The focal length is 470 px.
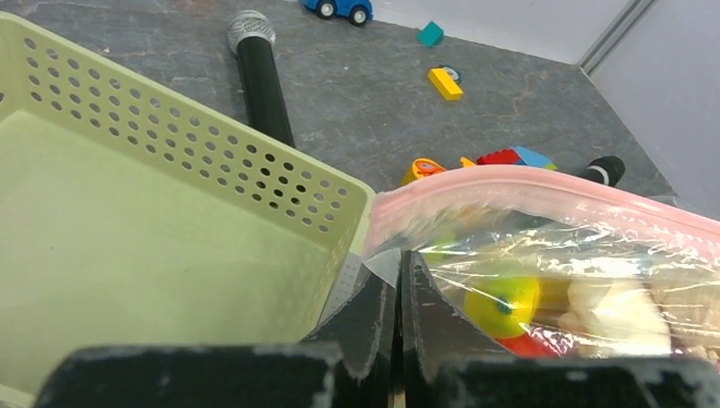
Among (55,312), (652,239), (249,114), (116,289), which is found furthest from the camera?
(249,114)

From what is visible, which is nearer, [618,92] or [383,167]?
[383,167]

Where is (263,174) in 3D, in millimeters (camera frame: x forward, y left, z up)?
(376, 74, 23)

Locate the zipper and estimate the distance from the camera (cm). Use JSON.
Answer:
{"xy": [603, 213], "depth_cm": 14.5}

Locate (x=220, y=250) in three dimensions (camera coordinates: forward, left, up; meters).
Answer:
(0.376, 0.106, -0.036)

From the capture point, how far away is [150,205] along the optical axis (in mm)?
380

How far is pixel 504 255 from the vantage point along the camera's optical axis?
0.151 m

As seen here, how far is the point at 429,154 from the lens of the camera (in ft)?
1.794

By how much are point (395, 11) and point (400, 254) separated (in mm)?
654

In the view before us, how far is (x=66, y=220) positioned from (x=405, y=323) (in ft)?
1.106

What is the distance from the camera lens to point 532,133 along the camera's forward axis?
66.3 cm

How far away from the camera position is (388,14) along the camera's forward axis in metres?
0.708

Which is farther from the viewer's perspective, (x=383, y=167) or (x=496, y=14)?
(x=496, y=14)

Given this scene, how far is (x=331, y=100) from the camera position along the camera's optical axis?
541mm

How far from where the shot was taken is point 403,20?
718mm

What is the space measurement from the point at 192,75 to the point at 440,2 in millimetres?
424

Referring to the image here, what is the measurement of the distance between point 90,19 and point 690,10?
87.4 centimetres

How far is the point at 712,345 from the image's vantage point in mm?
171
